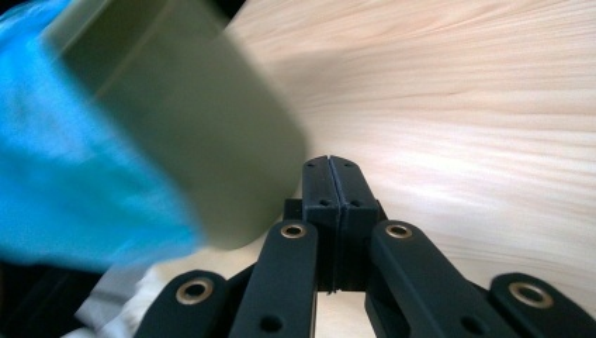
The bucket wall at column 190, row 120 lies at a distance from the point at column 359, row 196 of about 146 millimeters.
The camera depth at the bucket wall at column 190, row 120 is 197 millimeters.
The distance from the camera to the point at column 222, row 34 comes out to 212 millimeters.
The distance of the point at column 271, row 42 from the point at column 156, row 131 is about 369 millimeters.
